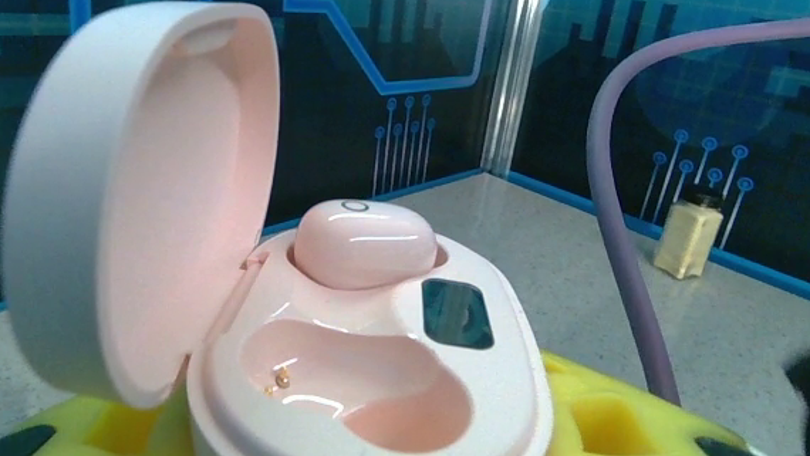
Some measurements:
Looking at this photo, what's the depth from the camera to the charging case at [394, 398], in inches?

2.5in.

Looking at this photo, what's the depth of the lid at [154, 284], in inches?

2.7in.

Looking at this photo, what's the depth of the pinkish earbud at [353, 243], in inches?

3.2in.

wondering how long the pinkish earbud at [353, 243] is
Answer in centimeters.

2.2cm.

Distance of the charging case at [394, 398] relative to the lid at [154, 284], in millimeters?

32mm.

